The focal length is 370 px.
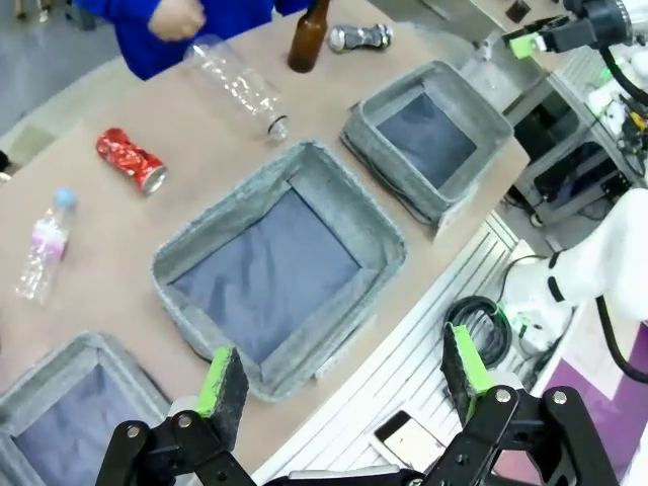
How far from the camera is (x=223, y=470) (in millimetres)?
78

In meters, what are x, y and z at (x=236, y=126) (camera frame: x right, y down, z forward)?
(-0.146, -0.203, 0.576)

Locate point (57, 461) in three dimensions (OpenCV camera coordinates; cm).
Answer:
(-37.0, 29.5, 34.9)

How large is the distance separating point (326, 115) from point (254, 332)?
39.2 cm

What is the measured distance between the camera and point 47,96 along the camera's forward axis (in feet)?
4.382

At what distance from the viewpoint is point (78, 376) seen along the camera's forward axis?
39.7cm

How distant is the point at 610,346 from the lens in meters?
0.528

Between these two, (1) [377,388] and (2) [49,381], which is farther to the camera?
(1) [377,388]

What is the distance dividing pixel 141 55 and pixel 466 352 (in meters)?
0.835

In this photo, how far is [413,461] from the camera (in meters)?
0.541

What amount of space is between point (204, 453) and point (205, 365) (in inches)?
16.17

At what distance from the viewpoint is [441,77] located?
0.680 meters

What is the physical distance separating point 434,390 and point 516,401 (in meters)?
0.647

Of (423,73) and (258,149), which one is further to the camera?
(423,73)

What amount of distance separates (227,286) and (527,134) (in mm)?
1727

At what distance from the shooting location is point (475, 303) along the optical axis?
71.7 cm

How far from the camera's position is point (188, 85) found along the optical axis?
1.894ft

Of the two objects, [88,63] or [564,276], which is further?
[88,63]

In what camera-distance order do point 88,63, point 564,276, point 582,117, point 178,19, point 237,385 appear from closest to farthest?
point 237,385 → point 178,19 → point 564,276 → point 582,117 → point 88,63

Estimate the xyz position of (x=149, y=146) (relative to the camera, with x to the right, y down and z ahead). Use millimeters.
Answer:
(-279, -163, 526)

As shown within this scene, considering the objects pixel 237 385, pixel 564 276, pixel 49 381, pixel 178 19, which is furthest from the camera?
pixel 564 276

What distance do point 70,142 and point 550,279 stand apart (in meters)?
0.912

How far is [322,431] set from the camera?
596 millimetres
